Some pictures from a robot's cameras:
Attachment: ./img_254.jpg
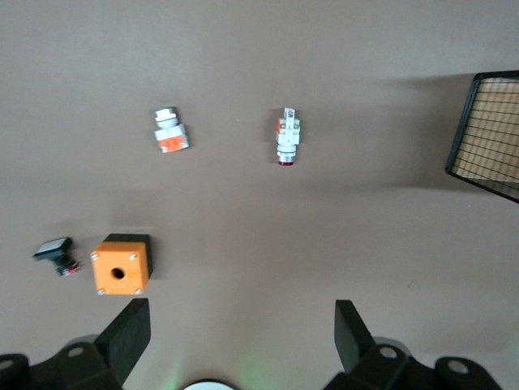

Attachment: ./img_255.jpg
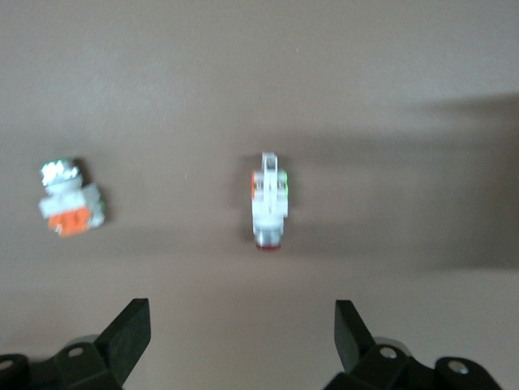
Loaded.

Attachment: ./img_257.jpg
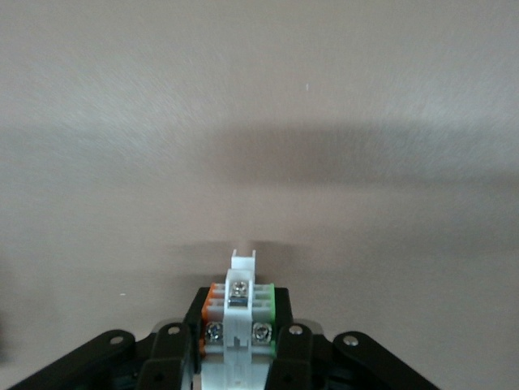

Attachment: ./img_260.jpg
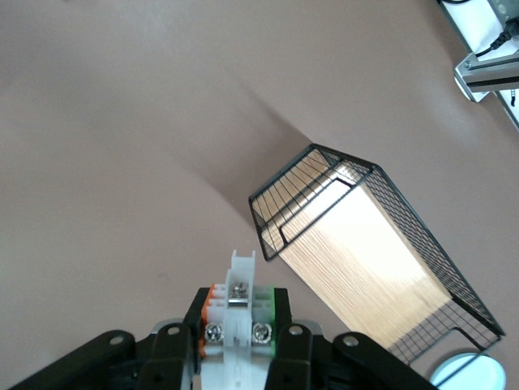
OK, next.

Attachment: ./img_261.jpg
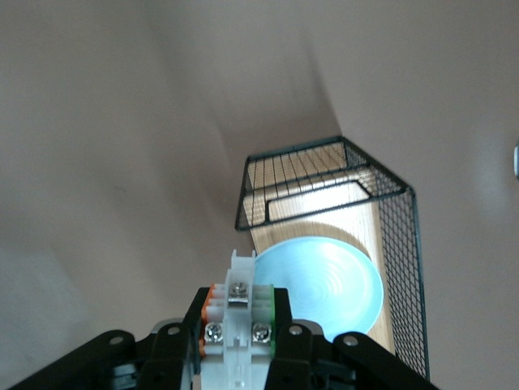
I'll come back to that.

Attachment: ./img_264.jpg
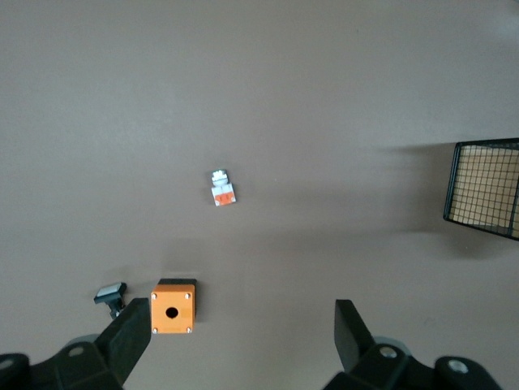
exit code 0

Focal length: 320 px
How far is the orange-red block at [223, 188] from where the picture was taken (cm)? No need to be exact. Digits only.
57
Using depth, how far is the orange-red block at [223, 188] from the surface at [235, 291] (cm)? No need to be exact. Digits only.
21
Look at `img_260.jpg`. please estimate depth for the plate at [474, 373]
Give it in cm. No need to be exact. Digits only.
74
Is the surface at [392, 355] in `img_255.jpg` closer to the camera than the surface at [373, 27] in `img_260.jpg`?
Yes
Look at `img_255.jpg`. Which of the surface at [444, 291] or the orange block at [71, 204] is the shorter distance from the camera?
orange block at [71, 204]
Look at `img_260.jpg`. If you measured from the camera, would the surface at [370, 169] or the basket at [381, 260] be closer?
surface at [370, 169]
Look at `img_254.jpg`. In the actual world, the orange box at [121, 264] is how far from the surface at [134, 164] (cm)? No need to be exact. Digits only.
16
